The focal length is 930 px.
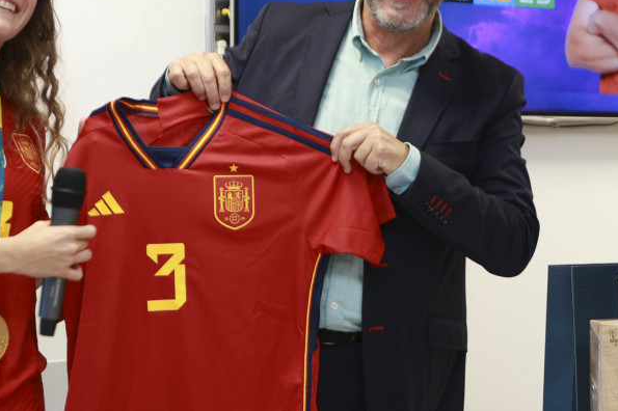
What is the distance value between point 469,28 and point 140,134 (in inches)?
58.7

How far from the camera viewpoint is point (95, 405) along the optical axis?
5.24ft

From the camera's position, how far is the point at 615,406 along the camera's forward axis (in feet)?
4.95

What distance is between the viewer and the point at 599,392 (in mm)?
1505

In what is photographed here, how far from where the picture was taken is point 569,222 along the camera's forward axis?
326 centimetres

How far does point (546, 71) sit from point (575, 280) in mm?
1615

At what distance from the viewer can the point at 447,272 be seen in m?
1.81

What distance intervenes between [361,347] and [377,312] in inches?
2.7

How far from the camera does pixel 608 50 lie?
10.3 feet

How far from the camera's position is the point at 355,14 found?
74.6 inches

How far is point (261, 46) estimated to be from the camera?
6.26ft

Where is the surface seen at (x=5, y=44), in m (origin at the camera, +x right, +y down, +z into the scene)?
(-0.55, -0.29, 1.63)

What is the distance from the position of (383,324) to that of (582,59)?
1732mm

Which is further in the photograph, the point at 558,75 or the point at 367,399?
the point at 558,75

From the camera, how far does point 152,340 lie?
1645mm

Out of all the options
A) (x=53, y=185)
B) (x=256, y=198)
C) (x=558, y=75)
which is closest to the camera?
(x=53, y=185)

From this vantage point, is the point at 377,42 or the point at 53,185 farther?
the point at 377,42

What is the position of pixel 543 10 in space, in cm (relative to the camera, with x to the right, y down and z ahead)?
(74, -62, 303)

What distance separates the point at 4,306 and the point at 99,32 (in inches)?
47.8

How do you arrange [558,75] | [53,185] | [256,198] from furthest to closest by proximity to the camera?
[558,75], [256,198], [53,185]

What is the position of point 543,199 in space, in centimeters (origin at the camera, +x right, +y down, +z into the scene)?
(77, -2, 320)

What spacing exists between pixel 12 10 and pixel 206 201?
478 millimetres

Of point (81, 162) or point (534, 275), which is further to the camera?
point (534, 275)
